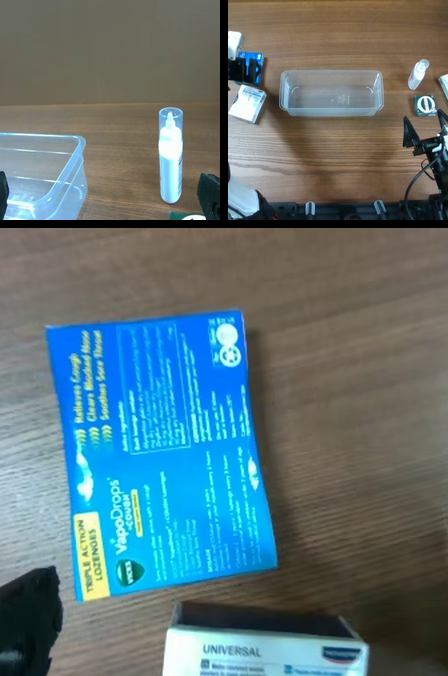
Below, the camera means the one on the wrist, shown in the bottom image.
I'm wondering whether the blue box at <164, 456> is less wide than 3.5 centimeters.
No

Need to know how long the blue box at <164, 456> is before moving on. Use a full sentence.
The longest visible dimension of the blue box at <164, 456> is 11.0 centimeters.

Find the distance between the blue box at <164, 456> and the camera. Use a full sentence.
In this image, the depth of the blue box at <164, 456> is roughly 17.9 centimeters.

